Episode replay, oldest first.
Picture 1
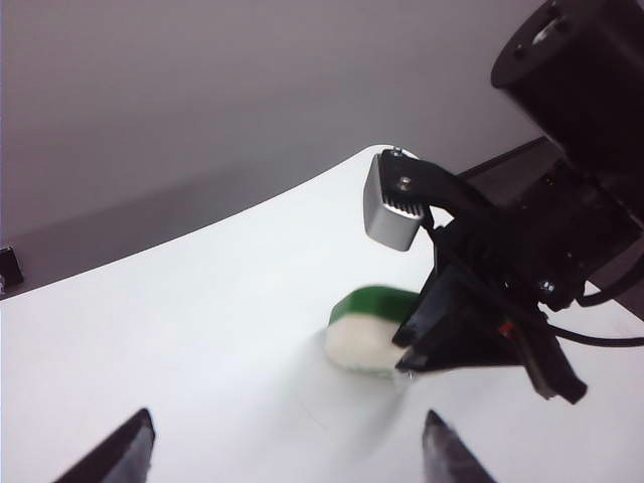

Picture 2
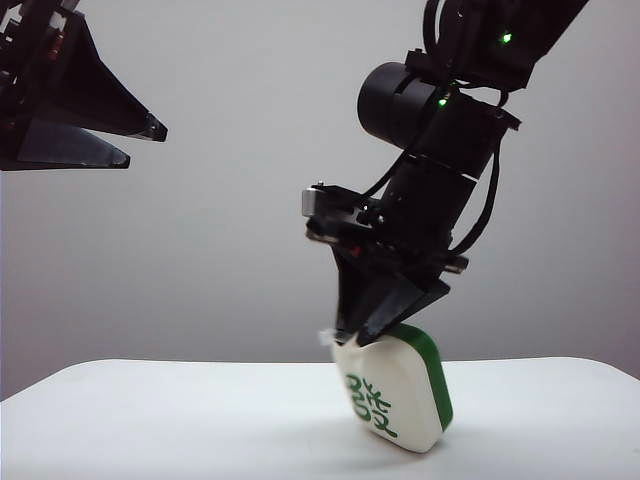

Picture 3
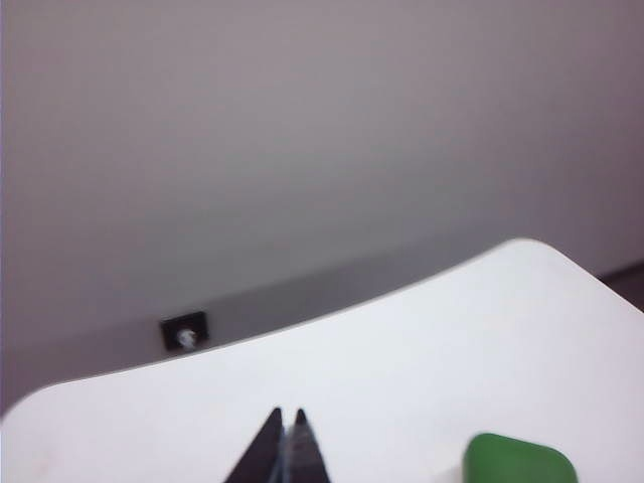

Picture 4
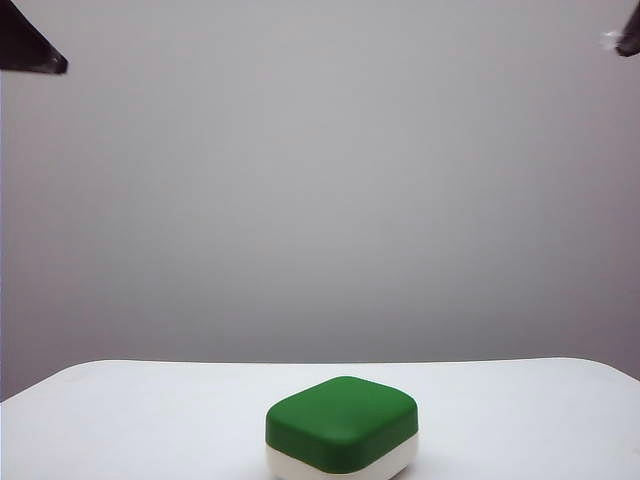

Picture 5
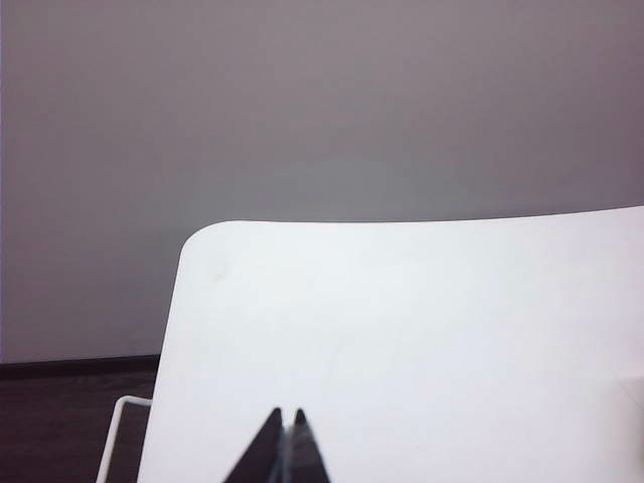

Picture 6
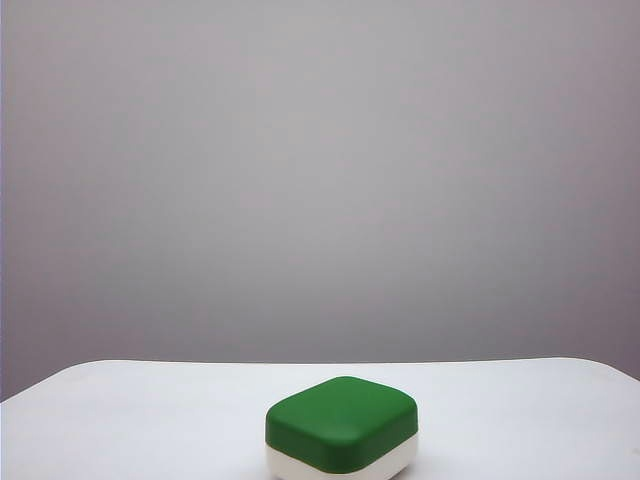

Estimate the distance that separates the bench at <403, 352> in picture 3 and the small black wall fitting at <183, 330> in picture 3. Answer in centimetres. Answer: 57.7 cm
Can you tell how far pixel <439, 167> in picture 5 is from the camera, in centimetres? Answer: 86.3 cm
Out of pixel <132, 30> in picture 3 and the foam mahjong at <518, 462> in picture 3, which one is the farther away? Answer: Pixel <132, 30> in picture 3
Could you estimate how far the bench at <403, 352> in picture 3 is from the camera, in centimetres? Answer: 51.5 cm
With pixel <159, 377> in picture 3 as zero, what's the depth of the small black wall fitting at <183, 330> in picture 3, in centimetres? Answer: 47.2 cm
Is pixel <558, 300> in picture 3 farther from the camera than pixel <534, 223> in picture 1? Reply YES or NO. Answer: YES
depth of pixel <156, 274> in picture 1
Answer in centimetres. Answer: 42.7 cm
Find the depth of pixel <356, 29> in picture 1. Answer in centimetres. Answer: 92.2 cm
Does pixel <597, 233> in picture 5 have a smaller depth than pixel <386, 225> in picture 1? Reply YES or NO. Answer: NO
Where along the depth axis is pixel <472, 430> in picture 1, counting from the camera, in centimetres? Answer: 38.1 cm
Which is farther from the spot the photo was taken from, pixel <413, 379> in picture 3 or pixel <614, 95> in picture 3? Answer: Pixel <614, 95> in picture 3
